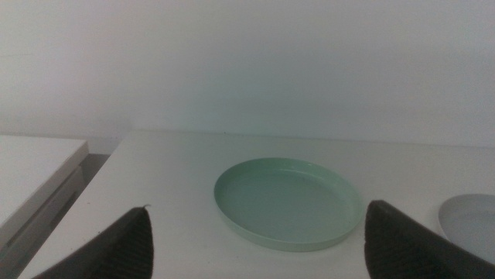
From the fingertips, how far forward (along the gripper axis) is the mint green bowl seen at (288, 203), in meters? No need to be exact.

0.30 meters

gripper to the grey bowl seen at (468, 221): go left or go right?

right

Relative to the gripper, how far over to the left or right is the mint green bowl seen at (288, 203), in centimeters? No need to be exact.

5 centimeters to the right

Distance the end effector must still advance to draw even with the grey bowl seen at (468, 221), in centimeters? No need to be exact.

28 centimeters

